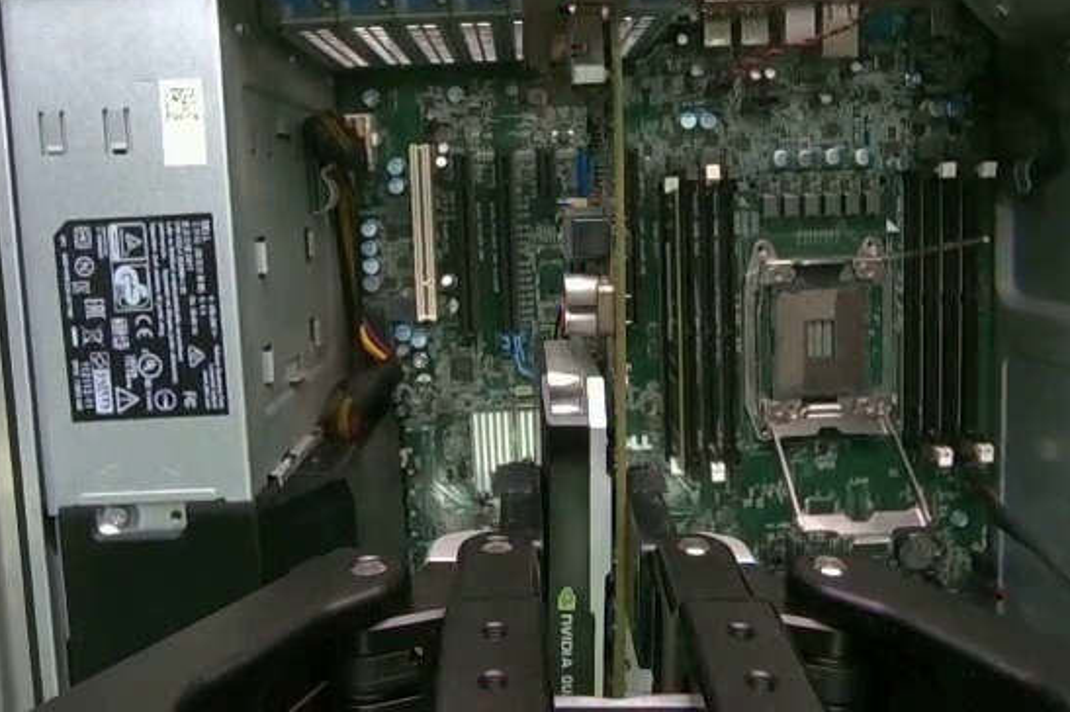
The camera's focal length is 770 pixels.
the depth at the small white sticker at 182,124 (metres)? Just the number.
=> 0.236
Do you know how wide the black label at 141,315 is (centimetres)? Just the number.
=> 5.0
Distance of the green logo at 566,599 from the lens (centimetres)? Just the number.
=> 13.0
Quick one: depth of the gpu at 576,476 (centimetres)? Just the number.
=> 13.1
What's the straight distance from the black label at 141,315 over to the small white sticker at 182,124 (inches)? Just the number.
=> 2.4
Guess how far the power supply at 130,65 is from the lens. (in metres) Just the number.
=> 0.234
